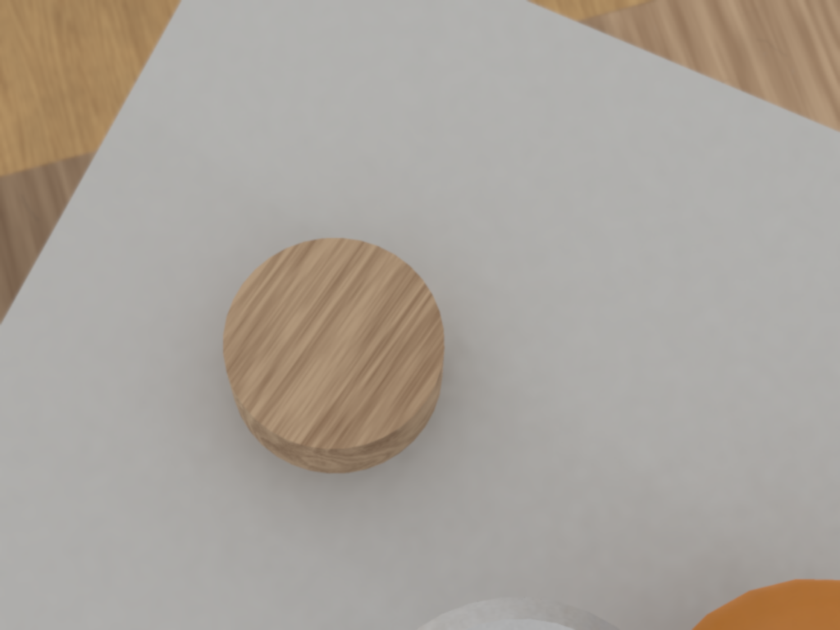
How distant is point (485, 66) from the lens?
18.88 inches

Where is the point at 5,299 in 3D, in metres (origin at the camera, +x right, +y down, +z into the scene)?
(-0.233, -0.009, 1.143)

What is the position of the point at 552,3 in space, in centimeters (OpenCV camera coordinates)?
(13.5, -31.7, 207.5)

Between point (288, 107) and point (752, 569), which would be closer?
point (752, 569)

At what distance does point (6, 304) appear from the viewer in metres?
1.141

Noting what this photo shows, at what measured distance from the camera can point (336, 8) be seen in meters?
0.484

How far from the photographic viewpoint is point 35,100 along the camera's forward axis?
203.6cm

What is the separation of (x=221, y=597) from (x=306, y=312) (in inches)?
2.53

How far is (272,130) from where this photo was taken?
0.474m

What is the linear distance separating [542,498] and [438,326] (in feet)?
0.149

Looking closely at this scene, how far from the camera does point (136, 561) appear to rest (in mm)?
442

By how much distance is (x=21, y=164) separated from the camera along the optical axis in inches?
79.31

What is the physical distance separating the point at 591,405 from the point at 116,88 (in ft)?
5.390

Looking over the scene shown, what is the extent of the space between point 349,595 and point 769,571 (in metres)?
0.091

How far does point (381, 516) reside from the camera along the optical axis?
0.445 m

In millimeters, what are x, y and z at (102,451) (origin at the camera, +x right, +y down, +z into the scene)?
(-70, 30, 449)

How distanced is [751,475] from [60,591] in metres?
0.153

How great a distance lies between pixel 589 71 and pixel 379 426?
10.7 centimetres

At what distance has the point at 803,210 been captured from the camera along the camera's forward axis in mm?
469
